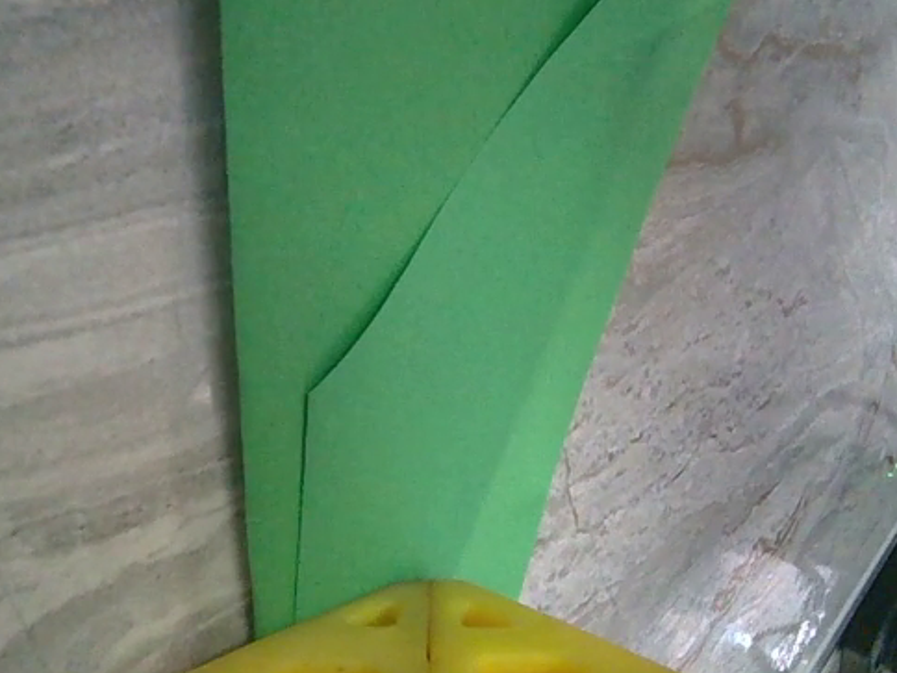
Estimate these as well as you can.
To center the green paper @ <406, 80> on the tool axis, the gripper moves 2 millimetres to the left and 65 millimetres up.
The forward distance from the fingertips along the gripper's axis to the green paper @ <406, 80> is 7 millimetres.
